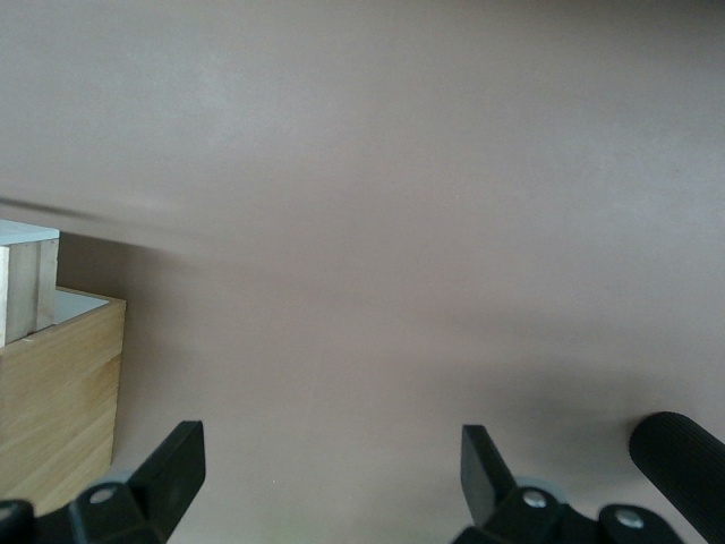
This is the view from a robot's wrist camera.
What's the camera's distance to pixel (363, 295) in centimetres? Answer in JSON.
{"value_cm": 56.8}

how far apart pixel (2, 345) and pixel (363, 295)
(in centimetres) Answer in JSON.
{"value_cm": 37.4}

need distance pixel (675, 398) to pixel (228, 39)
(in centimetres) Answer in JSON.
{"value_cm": 73.1}

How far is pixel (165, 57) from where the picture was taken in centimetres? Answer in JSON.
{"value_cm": 52.1}

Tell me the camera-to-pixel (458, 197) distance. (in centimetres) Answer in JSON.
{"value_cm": 54.0}

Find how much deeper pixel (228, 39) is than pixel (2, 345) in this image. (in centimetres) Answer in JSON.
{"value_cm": 11.0}

